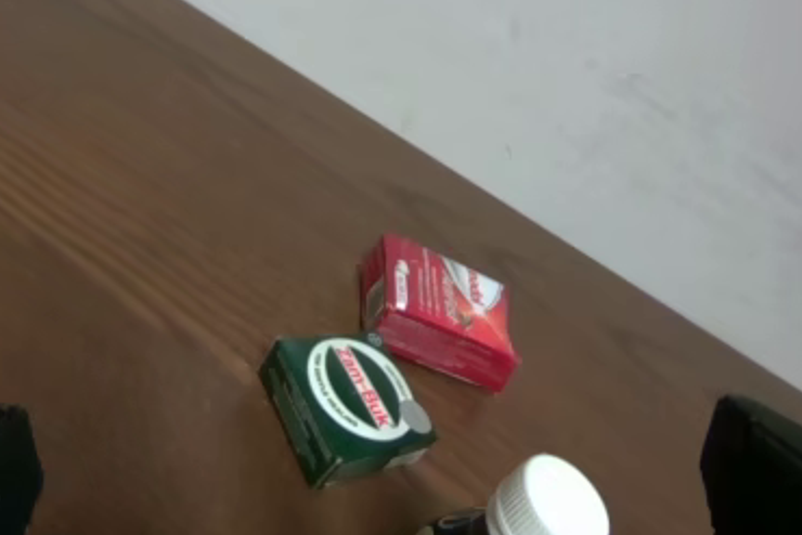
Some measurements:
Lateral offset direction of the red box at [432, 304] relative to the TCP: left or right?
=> Right.
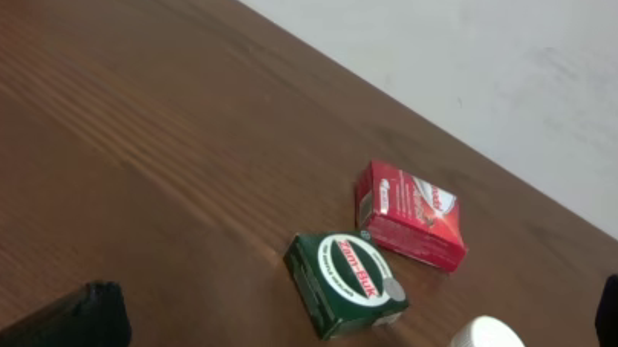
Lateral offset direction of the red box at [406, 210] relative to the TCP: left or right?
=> Right.
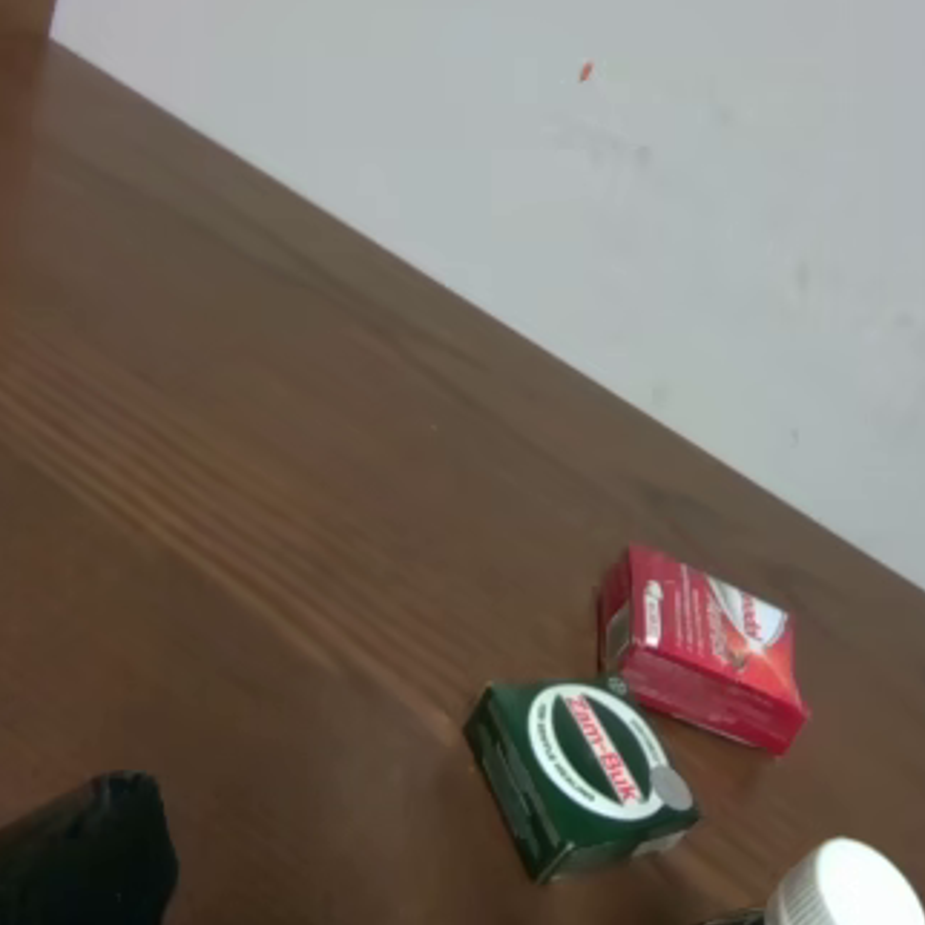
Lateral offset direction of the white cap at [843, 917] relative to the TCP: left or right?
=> Right.
